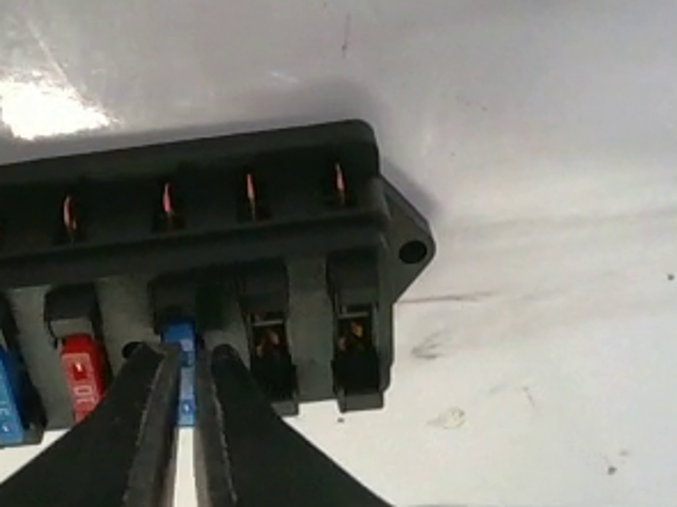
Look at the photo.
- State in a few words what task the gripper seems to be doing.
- Inserting or removing a fuse
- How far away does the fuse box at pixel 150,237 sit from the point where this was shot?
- 15.2 centimetres
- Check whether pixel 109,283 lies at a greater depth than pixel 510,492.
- no
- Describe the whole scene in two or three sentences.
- A black fuse box lies on a shiny, light-coloured surface with some scuffs and specks. It holds red and blue blade fuses, while two slots at its right end are empty and a row of metal terminals runs along its upper part. Dark gripper fingers reach in from the bottom of the view around a blue fuse.
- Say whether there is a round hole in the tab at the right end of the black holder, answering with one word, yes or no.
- Yes
